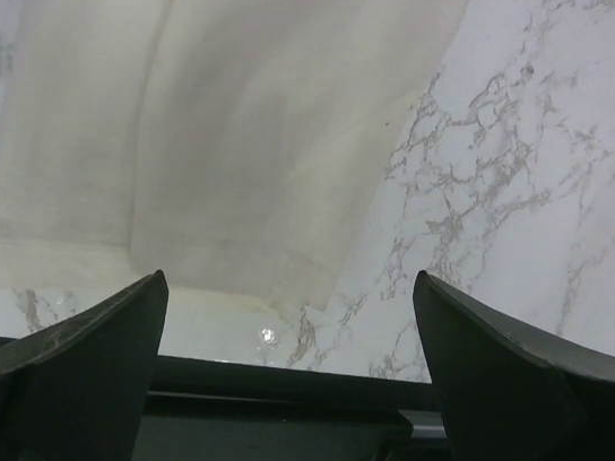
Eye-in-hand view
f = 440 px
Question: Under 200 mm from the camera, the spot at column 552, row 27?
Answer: No

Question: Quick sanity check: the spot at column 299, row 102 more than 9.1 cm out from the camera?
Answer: Yes

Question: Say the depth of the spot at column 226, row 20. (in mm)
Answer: Approximately 196 mm.

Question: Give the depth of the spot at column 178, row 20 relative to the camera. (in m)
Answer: The spot at column 178, row 20 sits about 0.187 m away.

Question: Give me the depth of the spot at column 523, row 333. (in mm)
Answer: 94 mm.

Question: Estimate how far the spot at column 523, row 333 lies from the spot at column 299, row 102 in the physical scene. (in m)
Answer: About 0.163 m, straight-line.

